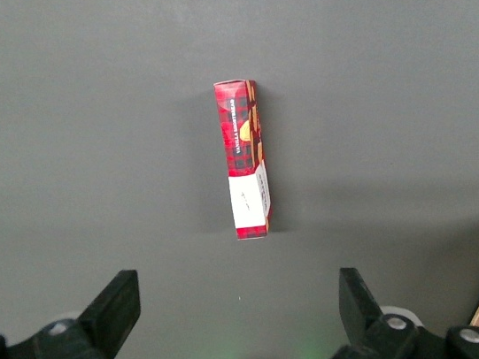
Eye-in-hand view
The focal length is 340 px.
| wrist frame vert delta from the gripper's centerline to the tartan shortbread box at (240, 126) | Up: 2.0 in |
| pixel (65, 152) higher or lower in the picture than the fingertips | Higher |
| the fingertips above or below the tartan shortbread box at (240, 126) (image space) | Below |
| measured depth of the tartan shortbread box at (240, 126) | 17.3 in |
